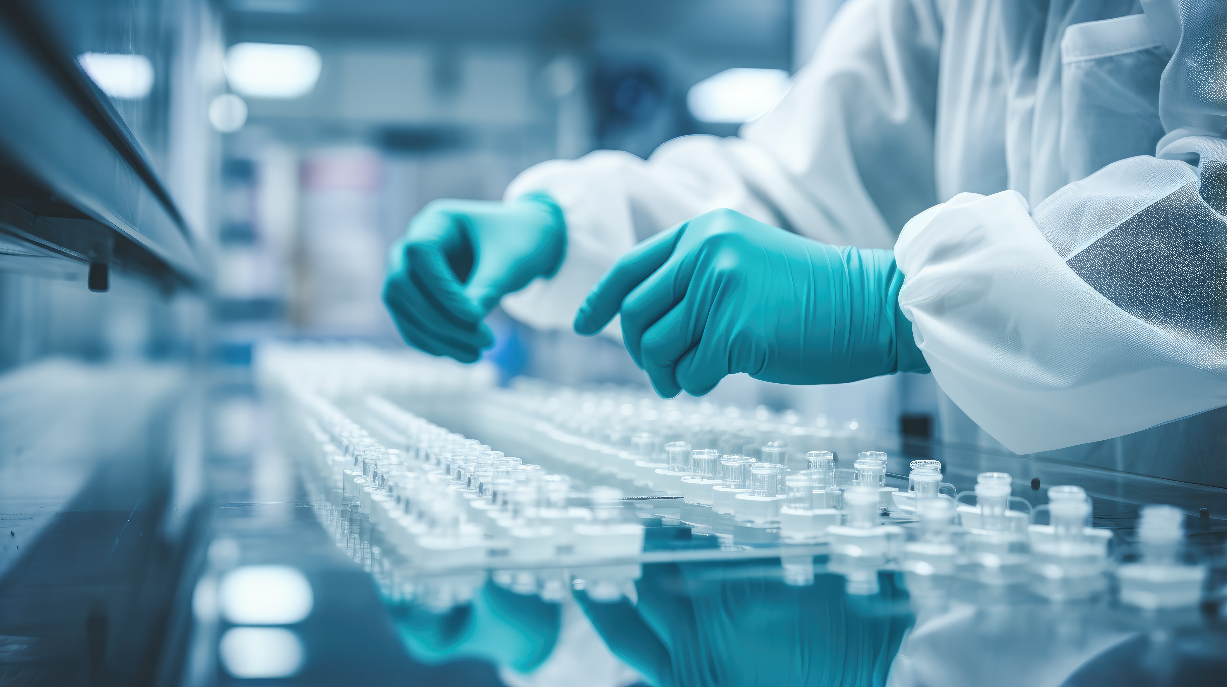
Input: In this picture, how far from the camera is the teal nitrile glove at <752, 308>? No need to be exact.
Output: about 56 cm
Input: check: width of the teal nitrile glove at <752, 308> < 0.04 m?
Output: no
